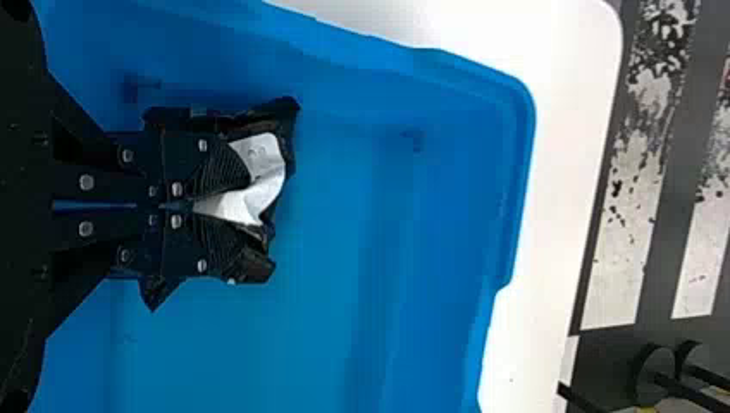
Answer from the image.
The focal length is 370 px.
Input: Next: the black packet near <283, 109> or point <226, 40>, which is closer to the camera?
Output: Point <226, 40>.
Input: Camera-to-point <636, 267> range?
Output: 174.5 cm.
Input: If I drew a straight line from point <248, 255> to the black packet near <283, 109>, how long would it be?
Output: 7.8 cm.
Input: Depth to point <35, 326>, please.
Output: 8.3 cm.
